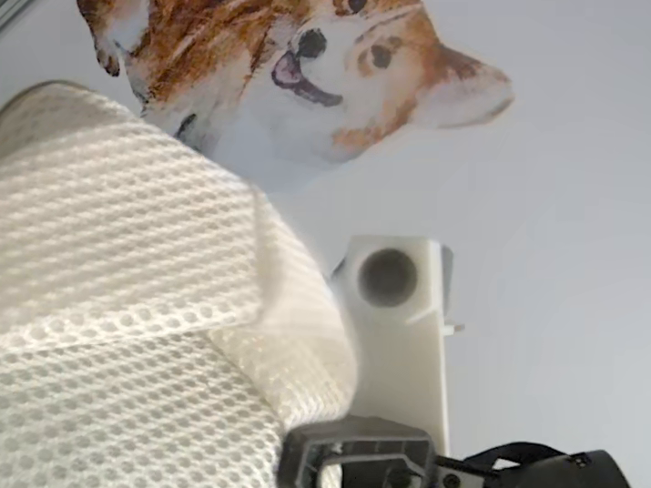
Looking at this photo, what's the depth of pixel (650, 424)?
Around 0.629 m
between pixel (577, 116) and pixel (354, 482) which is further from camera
Pixel (577, 116)
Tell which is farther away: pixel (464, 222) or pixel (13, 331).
Pixel (464, 222)
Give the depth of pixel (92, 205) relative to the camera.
Around 0.146 m
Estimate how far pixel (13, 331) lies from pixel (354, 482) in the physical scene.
Around 0.160 m
